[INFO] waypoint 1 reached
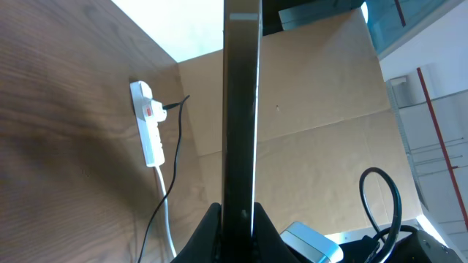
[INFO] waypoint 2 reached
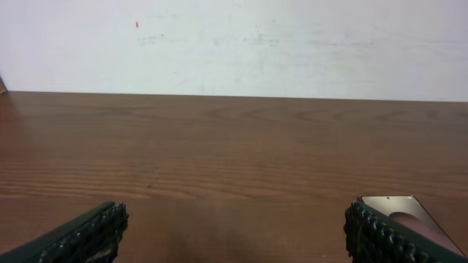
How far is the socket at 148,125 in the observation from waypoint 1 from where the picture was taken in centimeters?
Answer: 56
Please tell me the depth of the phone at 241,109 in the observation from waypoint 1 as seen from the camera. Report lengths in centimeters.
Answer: 7
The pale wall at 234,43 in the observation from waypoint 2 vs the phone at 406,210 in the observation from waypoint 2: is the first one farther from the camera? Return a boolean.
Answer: True
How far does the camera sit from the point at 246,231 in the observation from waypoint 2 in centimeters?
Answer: 28
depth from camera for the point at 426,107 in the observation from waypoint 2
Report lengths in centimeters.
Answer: 61
